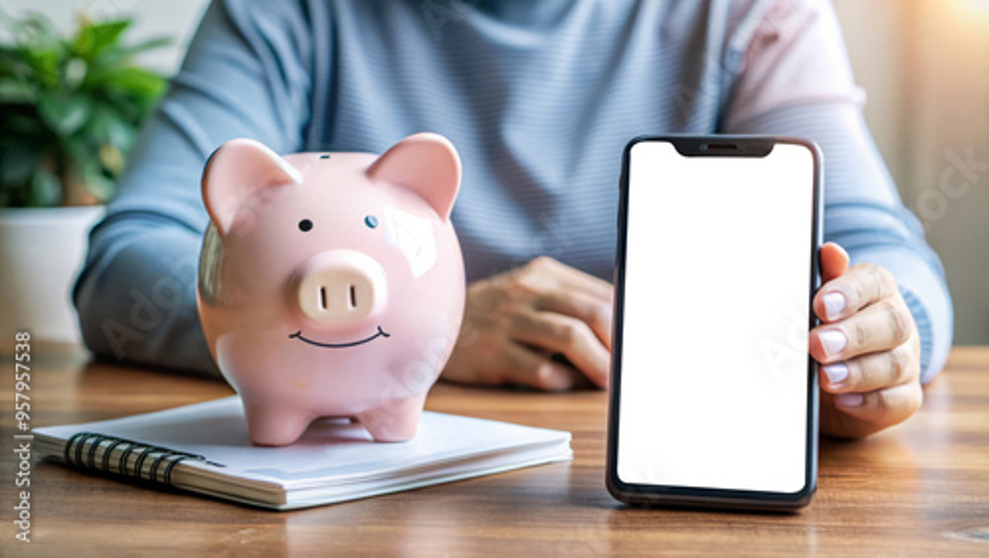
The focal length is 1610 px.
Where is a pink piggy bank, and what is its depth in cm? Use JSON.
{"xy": [333, 281], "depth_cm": 65.4}
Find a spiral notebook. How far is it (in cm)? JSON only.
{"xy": [303, 464], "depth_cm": 66.2}
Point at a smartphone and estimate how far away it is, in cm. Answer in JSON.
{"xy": [715, 323], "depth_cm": 64.9}
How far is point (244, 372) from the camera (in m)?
0.687
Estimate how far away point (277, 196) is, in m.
0.673
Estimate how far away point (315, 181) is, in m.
0.677
